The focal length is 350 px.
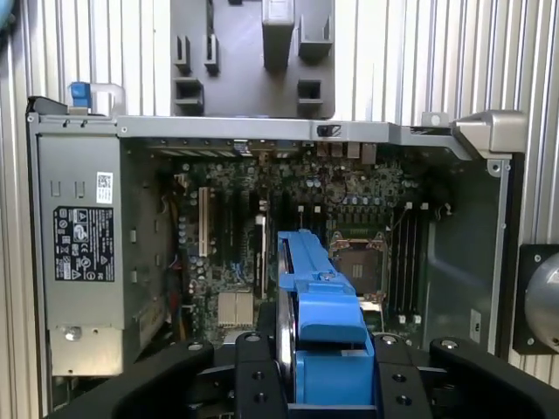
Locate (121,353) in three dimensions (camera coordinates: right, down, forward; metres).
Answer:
(-0.138, 0.122, 0.299)

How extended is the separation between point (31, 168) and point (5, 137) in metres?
0.23

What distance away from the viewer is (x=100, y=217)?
0.29 meters

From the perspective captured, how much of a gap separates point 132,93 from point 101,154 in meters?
0.20

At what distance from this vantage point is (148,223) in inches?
13.69

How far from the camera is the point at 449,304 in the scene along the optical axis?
396 mm

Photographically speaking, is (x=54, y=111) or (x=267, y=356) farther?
(x=54, y=111)

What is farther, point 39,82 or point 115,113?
point 39,82

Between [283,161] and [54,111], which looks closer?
[54,111]

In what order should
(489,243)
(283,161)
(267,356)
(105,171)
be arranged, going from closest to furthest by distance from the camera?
(267,356), (105,171), (489,243), (283,161)

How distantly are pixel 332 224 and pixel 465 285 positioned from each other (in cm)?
16.2

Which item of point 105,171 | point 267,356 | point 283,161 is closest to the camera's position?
point 267,356

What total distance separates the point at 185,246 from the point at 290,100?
0.23 meters

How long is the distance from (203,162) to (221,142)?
0.13 m

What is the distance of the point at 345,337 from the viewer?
0.10m

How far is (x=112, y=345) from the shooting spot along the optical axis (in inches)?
11.72

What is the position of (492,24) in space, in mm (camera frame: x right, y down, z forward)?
(276, -246, 444)

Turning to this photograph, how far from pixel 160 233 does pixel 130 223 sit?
0.265 ft

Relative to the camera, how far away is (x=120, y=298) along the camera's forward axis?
29.4 centimetres

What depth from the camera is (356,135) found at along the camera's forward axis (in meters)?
0.28

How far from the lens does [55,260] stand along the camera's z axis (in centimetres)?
28.8

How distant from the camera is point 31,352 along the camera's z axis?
1.527 ft

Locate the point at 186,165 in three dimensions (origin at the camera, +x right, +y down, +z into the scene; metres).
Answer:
(-0.115, -0.060, 0.425)
